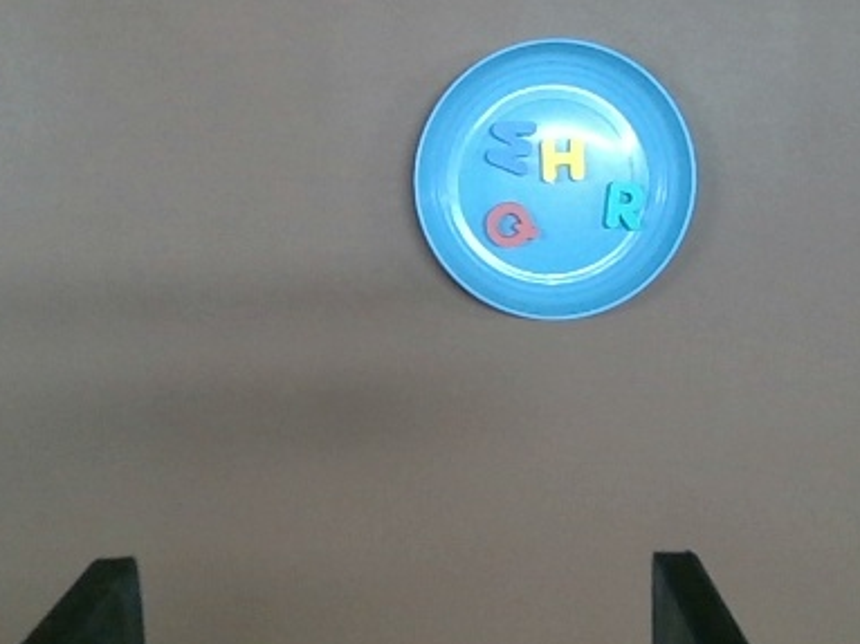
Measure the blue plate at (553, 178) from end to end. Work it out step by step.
Actual size ≈ 19.8 cm
Edge pixels: (414, 178), (694, 178)
Size in the image = 694 − 414 = 280 px
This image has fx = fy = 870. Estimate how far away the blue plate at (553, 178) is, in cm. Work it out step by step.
Distance from the camera = focal length × actual size ÷ size in the image = 870 × 19.8 ÷ 280 = 61.5 cm
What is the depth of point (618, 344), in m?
0.645
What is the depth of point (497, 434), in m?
0.653
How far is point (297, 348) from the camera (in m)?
0.652
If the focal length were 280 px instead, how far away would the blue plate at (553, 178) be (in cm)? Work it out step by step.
Distance from the camera = focal length × actual size ÷ size in the image = 280 × 19.8 ÷ 280 = 19.8 cm
